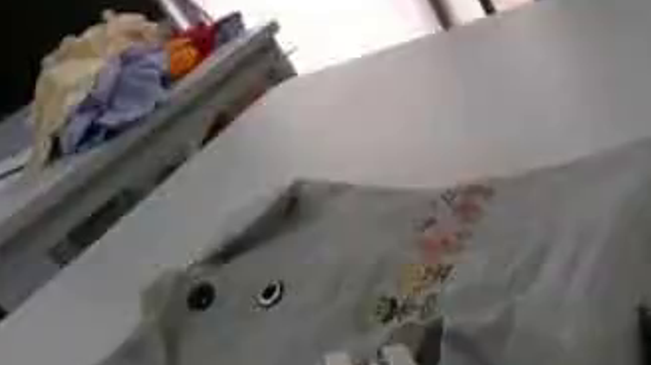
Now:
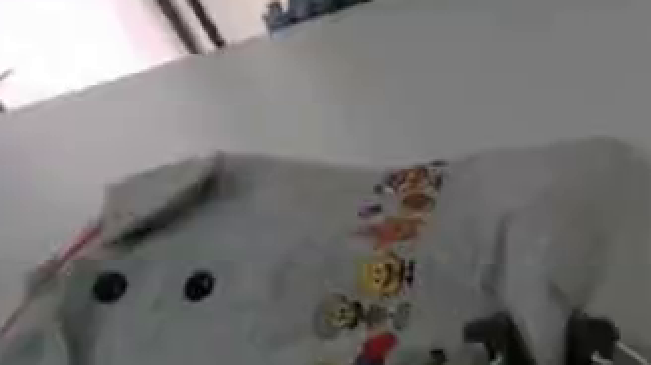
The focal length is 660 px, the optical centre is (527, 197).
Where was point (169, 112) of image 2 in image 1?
[527, 53]
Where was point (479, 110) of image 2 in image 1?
out of view
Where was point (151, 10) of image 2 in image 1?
out of view
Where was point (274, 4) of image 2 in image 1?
out of view
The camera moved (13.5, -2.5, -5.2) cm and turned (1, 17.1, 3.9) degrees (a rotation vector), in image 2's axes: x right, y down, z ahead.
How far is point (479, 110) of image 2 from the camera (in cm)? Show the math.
Same point in image 1: out of view, so can't triangulate
Estimated depth ≈ 36.8 cm
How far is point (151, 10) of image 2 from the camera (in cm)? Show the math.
Same point in image 1: out of view, so can't triangulate
Estimated depth ≈ 219.0 cm
